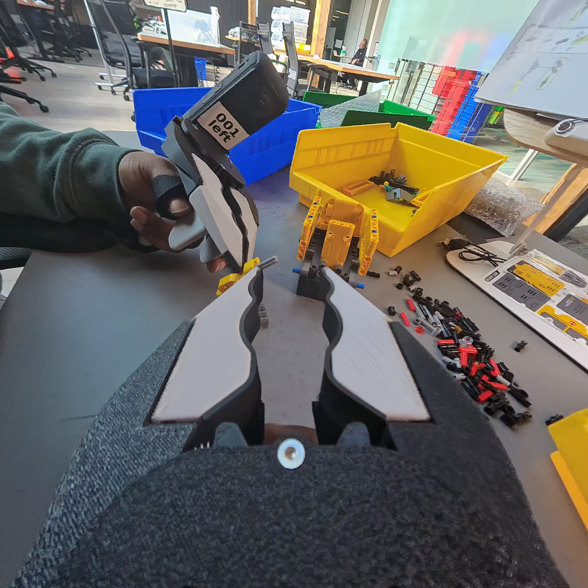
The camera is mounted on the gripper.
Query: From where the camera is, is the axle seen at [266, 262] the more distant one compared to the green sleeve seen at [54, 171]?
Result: Nope
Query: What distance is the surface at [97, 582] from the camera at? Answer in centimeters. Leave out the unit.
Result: 3.7
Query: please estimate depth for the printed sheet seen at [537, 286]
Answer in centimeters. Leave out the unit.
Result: 31.0
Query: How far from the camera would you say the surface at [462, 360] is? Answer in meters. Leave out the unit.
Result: 0.225
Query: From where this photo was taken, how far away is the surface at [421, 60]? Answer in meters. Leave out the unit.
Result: 4.102
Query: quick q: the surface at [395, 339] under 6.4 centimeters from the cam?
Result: Nope
